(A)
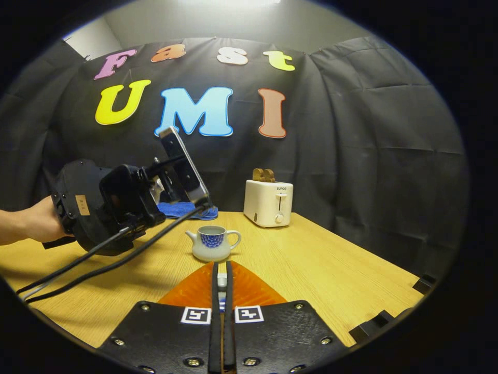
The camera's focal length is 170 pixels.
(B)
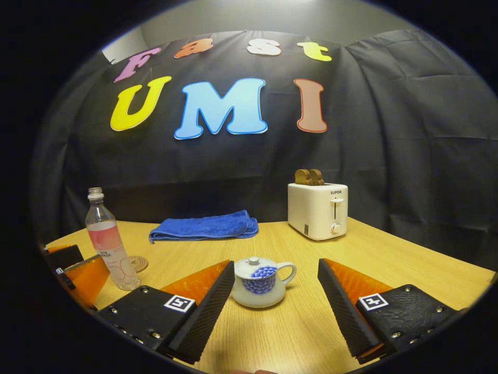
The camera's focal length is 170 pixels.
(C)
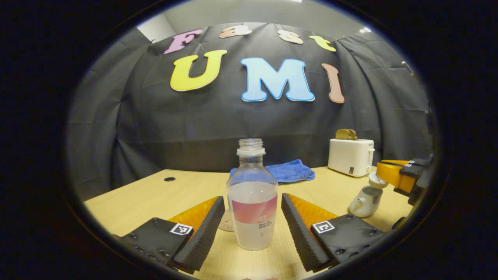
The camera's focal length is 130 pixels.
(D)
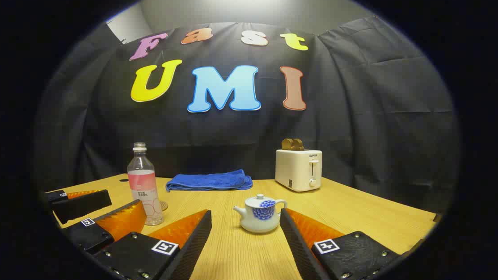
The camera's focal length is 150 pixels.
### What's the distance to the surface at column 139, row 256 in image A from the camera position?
About 25.3 cm

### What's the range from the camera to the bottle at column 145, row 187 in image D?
About 21.5 cm

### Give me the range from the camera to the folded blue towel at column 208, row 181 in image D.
About 53.2 cm

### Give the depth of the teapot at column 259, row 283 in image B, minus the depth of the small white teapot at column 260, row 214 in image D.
-5.5 cm

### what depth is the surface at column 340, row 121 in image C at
About 54.4 cm

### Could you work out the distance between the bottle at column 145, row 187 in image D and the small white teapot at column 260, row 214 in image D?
About 23.5 cm

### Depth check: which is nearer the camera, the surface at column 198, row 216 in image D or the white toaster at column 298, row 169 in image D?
The surface at column 198, row 216 in image D

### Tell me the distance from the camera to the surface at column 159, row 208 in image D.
About 23.1 cm

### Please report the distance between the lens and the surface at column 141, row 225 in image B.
About 58.4 cm

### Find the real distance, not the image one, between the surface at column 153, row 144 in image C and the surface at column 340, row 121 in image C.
About 111.4 cm

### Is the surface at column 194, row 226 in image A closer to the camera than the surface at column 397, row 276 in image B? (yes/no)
No

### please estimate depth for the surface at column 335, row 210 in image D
About 28.1 cm

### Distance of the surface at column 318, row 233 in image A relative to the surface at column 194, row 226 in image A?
About 40.6 cm

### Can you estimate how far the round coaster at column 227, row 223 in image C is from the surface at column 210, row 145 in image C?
About 43.1 cm

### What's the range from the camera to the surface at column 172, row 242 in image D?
About 6.4 cm

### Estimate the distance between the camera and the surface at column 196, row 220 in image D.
About 10.9 cm

